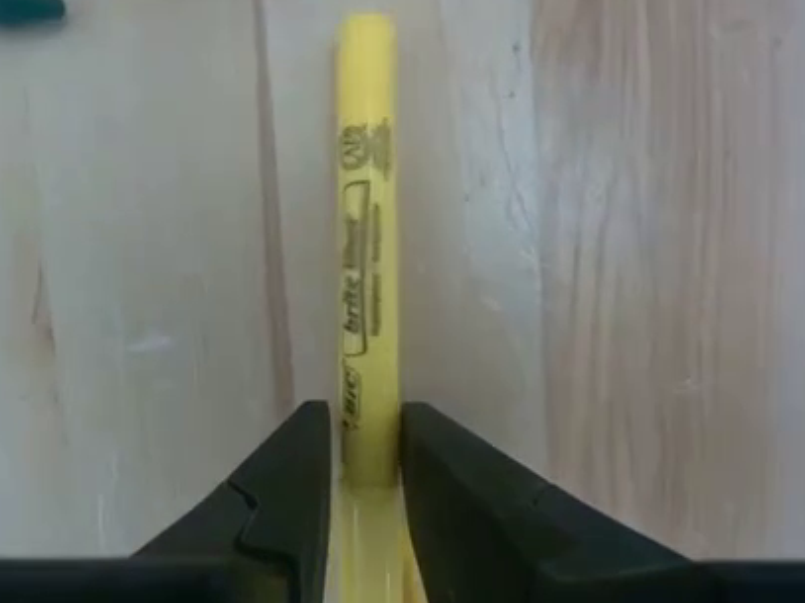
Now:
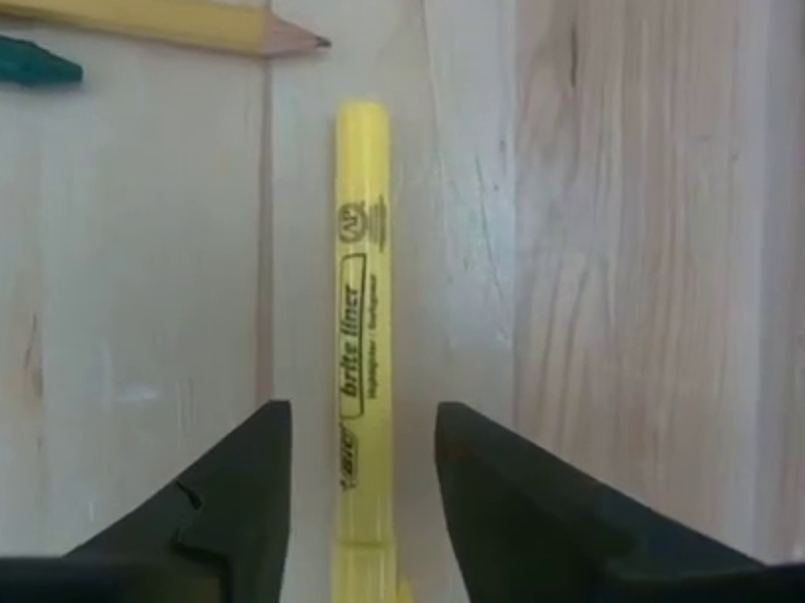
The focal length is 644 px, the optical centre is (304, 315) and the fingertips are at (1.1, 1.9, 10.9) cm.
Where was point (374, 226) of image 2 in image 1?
[378, 150]
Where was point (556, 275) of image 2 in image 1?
[582, 186]
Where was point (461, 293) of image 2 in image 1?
[480, 211]
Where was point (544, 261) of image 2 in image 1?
[568, 172]
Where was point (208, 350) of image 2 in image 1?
[215, 291]
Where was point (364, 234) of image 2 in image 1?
[368, 159]
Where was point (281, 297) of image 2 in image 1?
[289, 226]
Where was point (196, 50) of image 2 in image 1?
out of view
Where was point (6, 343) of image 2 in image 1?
[13, 301]
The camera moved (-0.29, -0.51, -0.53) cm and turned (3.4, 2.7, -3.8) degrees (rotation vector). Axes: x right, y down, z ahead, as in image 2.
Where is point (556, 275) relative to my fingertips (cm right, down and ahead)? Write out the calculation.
Same point in image 1: (582, 186)
Lens distortion: small
Corrected for the turn = (582, 186) rotated by (-3.4, -2.7, 3.8) degrees = (551, 244)
Shift in y = 244 - 275 = -31 px
Pixels from centre = 244 - 315 = -71 px
Depth = (focal length * move down - pixels from centre * move ahead) / shift = (644 * (-0.51) - (-71) * (-0.53)) / (-31) = (-328.44 - 37.63) / (-31) = -366.07 / (-31) = 11.8 cm
Right of the camera = (x - centre x) * depth / focal length = (556 - 304) * 11.8 / 644 = 4.6 cm
Down from the camera = (y - centre y) * depth / focal length = (275 - 315) * 11.8 / 644 = -0.7 cm
Offset = (right, down, depth) - fingertips = (4.6, -0.7, 11.8) - (1.1, 1.9, 10.9) = (3.5, -2.6, 0.9) cm
Would closing now pinch that exact spot? no
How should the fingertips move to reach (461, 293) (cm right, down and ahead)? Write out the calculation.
Same point in image 1: (480, 211)
Lens distortion: small
Corrected for the turn = (480, 211) rotated by (-3.4, -2.7, 3.8) degrees = (452, 261)
Shift in y = 261 - 293 = -32 px
Pixels from centre = 261 - 315 = -54 px
Depth = (focal length * move down - pixels from centre * move ahead) / shift = (644 * (-0.51) - (-54) * (-0.53)) / (-32) = (-328.44 - 28.62) / (-32) = -357.06 / (-32) = 11.2 cm
Right of the camera = (x - centre x) * depth / focal length = (461 - 304) * 11.2 / 644 = 2.7 cm
Down from the camera = (y - centre y) * depth / focal length = (293 - 315) * 11.2 / 644 = -0.4 cm
Offset = (right, down, depth) - fingertips = (2.7, -0.4, 11.2) - (1.1, 1.9, 10.9) = (1.6, -2.3, 0.3) cm
Would closing now pinch that exact spot? no
